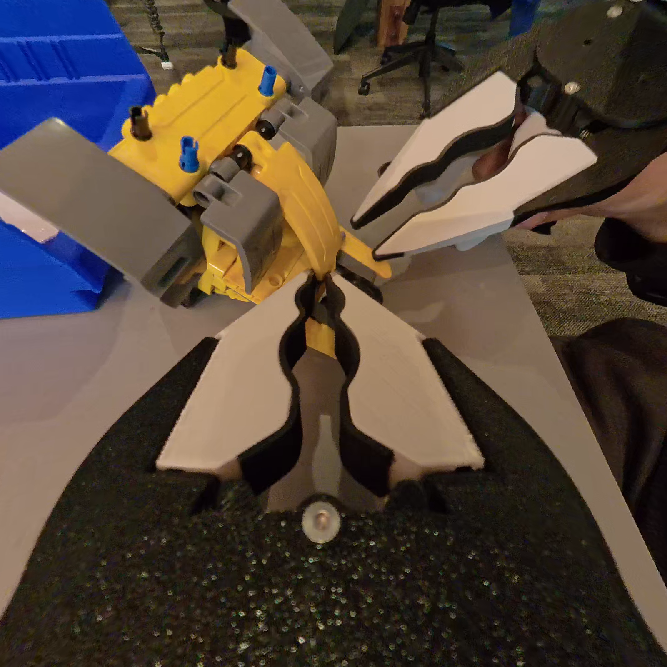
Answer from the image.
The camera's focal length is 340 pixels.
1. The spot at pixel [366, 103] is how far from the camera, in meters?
I'd estimate 1.727 m.
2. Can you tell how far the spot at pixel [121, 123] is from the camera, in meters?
It's 0.216 m away.
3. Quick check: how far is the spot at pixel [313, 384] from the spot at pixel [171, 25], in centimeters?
They're about 317.5 cm apart.
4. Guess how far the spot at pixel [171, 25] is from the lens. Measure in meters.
The spot at pixel [171, 25] sits about 2.167 m away.
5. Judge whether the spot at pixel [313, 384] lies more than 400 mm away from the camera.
Nope
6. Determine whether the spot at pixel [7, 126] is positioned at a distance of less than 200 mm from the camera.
Nope
